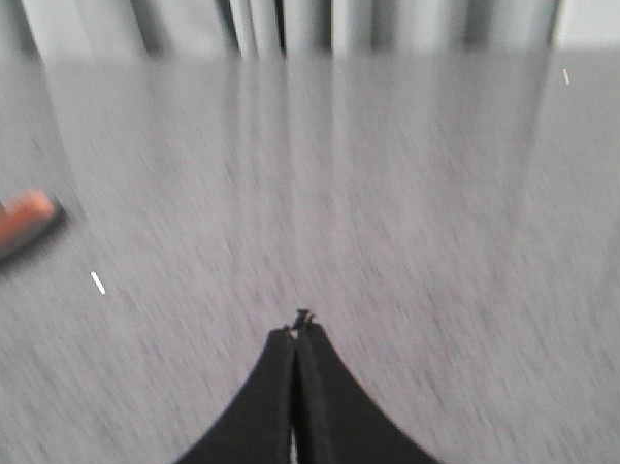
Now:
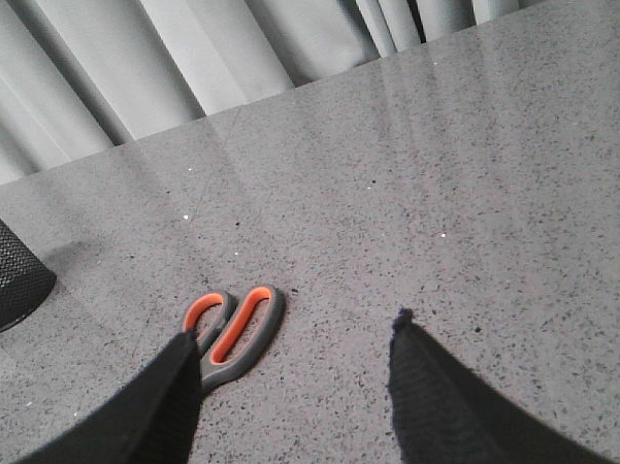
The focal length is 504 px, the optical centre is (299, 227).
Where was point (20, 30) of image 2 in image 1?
out of view
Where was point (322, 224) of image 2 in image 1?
[132, 162]
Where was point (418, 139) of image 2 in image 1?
[255, 120]
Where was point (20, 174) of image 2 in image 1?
out of view
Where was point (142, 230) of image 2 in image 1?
out of view
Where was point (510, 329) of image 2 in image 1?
[291, 271]
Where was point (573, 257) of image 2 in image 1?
[363, 227]
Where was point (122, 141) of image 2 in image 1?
out of view
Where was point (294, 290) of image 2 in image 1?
[75, 210]
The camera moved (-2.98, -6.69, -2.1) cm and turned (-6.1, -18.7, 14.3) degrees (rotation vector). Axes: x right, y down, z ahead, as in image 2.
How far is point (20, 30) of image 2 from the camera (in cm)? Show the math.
Same point in image 1: out of view, so can't triangulate
Depth by eye ≈ 65.1 cm
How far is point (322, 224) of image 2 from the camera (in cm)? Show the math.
Same point in image 1: (132, 162)
Lens distortion: small
With the camera's turn undone = (132, 162) rotated by (6.1, 18.7, -14.3) degrees = (283, 134)
Shift in y = 134 - 224 = -90 px
Pixels from centre = 134 - 227 = -93 px
Depth = (focal length × move down - pixels from centre × move ahead) / shift = (504 × (-6.69) - (-93) × (-2.1)) / (-90) = (-3371.76 - 195.3) / (-90) = -3567.06 / (-90) = 39.6 cm
